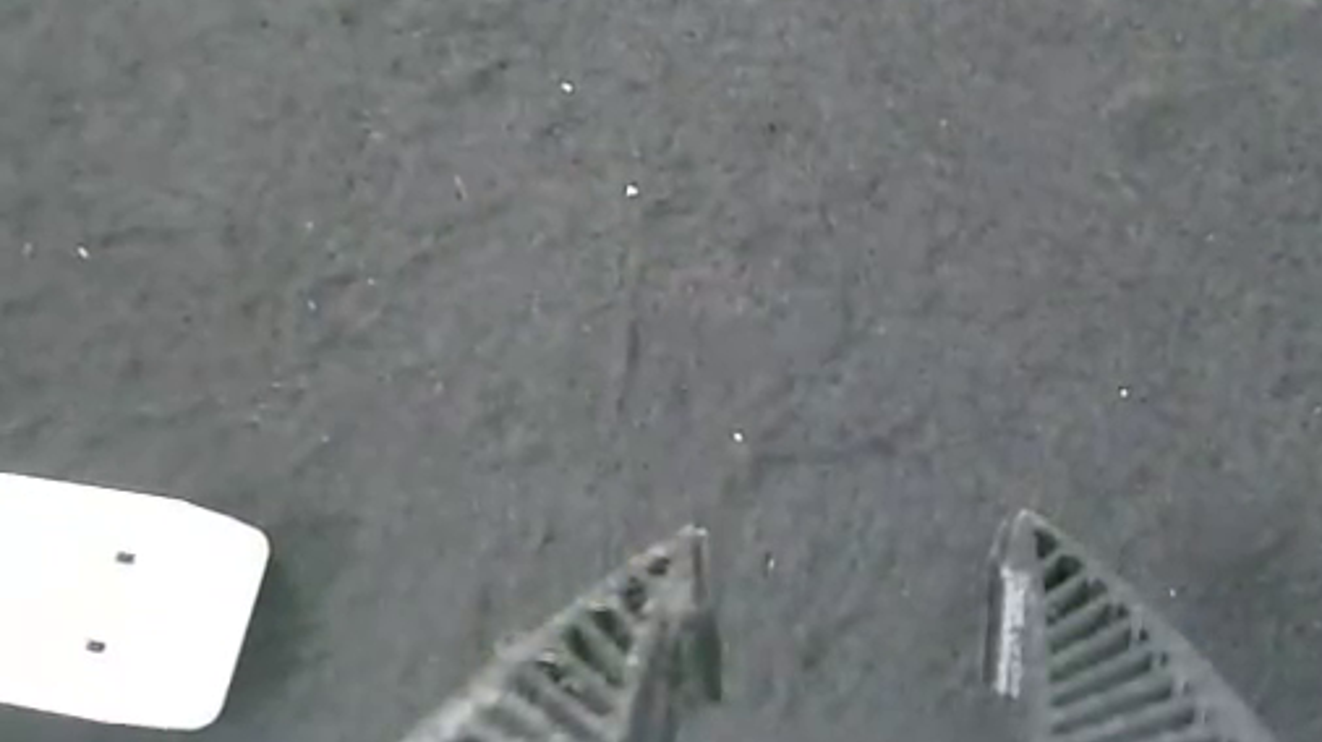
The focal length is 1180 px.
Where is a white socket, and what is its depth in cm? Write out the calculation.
Location: (118, 602)
Edges: (103, 723), (138, 495)
Span in the image = sqrt((138 - 103)^2 + (723 - 495)^2) = 231 px
Physical span: about 2.9 cm
Distance = focal length * physical span / span in the image = 1180 * 2.9 / 231 = 14.8 cm
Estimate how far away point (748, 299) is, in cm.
18.5
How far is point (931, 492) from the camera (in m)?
0.17
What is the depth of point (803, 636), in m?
0.17
